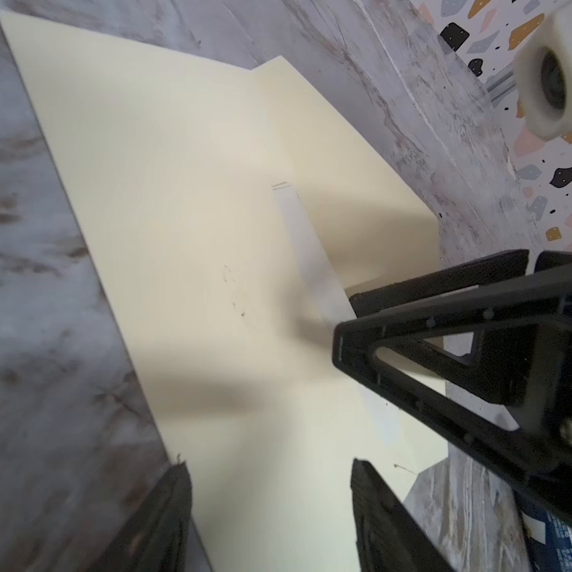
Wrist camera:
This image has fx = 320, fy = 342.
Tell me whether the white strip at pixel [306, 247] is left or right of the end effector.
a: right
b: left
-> a
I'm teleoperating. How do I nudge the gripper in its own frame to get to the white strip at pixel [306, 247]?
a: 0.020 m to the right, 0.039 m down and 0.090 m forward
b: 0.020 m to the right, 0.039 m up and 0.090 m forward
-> b
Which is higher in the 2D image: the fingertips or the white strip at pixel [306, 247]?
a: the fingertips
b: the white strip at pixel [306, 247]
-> b
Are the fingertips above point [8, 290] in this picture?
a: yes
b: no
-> b
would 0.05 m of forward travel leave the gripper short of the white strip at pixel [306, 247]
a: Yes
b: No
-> a
